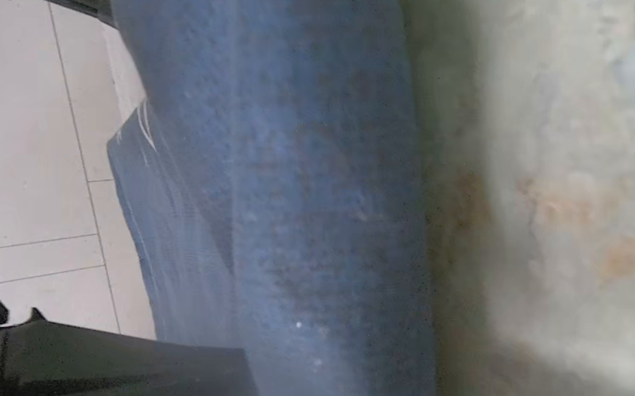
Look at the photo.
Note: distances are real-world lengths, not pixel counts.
Operator: Report the point-to-point distance between the spot at (580, 2) and the spot at (13, 26). A rough figure will do.
Robot: 73 cm
Operator: I want to know how far the spot at (497, 27) is from the camera. A rough figure will do.
Robot: 8 cm
Operator: For the spot at (13, 26) and the spot at (508, 295), whose distance to the camera is larger?
Robot: The spot at (13, 26)
Operator: How far does the camera sit from the spot at (580, 2)? A rough figure will do.
Robot: 7 cm
Operator: What's the 3D distance the spot at (476, 92) to the spot at (508, 295)? A rough figure will do.
Robot: 4 cm
Operator: From this vantage point, how far off is the spot at (609, 262)? A rough figure will do.
Robot: 7 cm
Operator: At what distance from the camera does the spot at (476, 92) appear? A rough figure will do.
Robot: 9 cm
Operator: What depth would a depth sensor at the camera report for the spot at (566, 132)? A rough figure will do.
Robot: 7 cm
